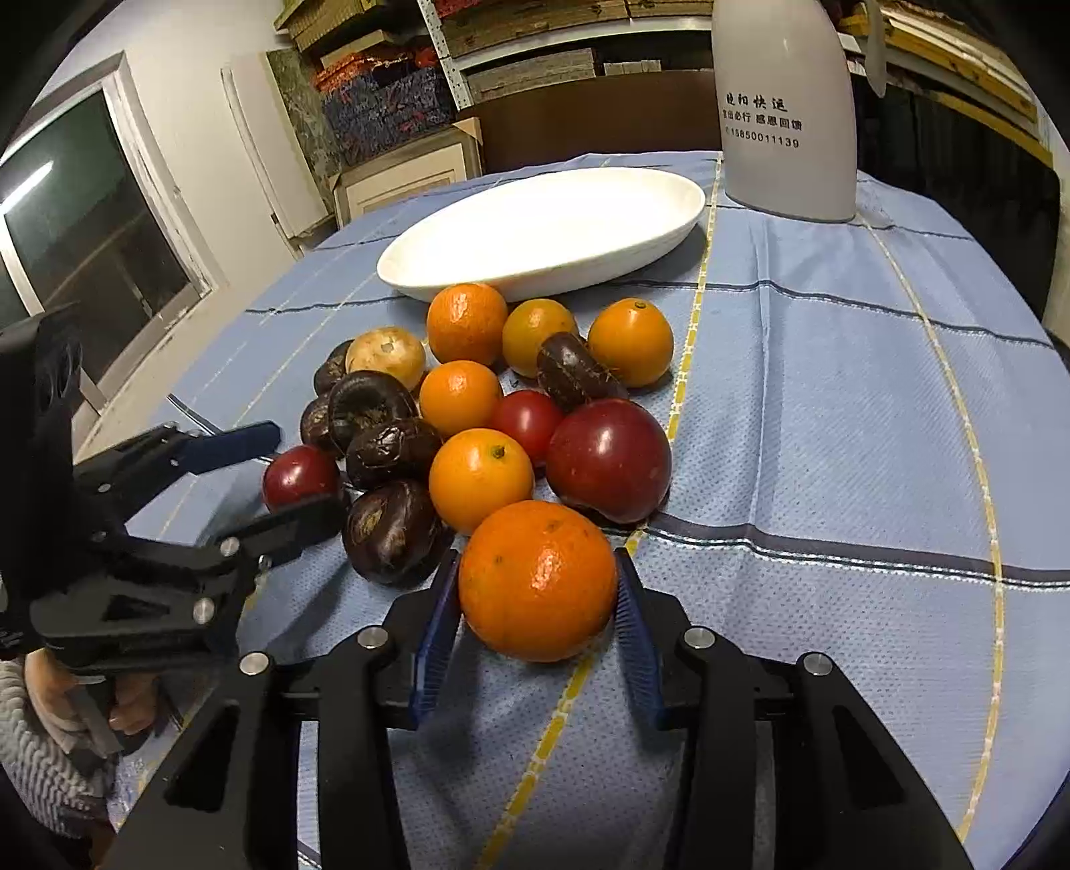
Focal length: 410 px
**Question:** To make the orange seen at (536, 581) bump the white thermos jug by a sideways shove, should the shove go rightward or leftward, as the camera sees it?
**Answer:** rightward

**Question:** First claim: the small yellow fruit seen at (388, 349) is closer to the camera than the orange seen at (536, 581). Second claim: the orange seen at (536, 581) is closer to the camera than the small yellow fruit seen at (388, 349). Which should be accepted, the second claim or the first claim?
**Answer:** the second claim

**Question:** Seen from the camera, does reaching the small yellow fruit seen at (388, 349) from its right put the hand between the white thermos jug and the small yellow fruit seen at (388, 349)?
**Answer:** yes

